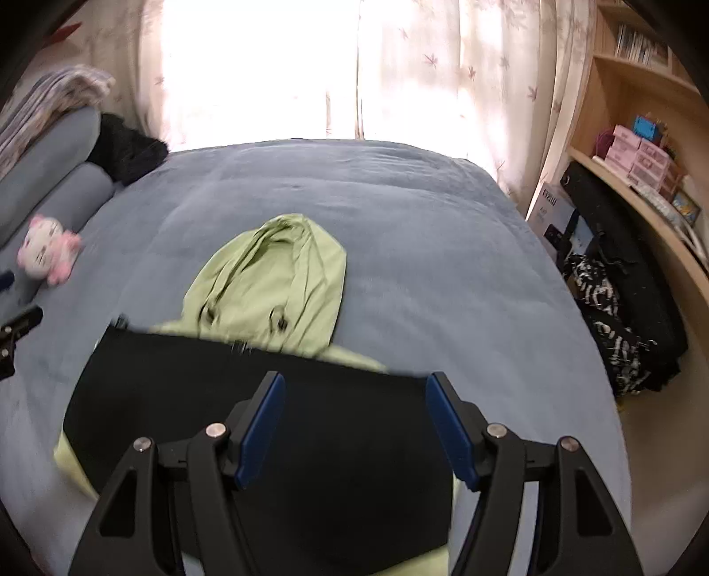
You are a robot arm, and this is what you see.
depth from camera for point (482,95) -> Looks like 75.4 centimeters.
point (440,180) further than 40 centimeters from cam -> Yes.
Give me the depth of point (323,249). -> It's 46.8 centimeters away.
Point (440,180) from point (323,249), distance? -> I get 50.7 centimeters.
